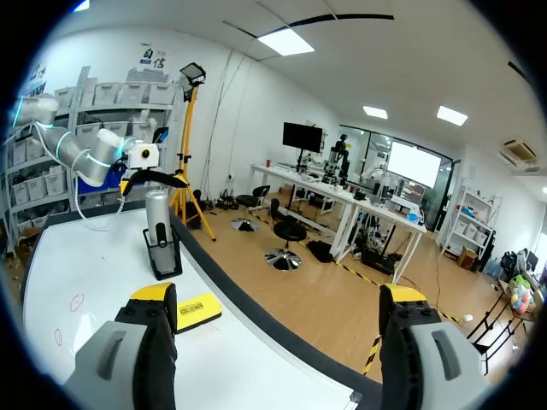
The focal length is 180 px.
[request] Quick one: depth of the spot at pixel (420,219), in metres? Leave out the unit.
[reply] 1.398
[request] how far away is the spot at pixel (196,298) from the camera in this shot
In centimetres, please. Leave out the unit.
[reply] 28.5
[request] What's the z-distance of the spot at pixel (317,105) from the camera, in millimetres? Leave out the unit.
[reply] 4086
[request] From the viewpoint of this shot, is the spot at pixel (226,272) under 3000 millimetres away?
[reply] Yep.
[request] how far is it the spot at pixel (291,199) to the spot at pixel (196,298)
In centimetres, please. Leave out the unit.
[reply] 278.6
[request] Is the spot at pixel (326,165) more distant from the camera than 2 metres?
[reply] Yep.
